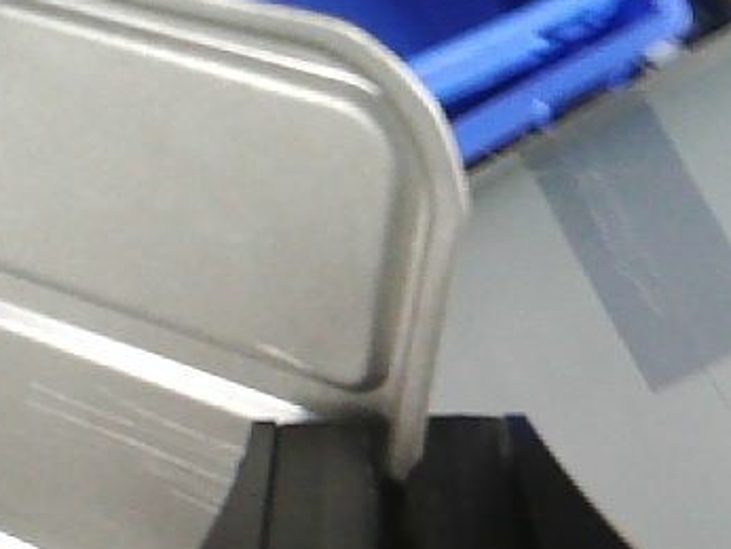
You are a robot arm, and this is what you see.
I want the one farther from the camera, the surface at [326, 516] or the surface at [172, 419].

the surface at [172, 419]

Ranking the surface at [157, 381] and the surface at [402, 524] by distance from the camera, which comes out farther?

the surface at [157, 381]

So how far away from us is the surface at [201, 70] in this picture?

0.119m

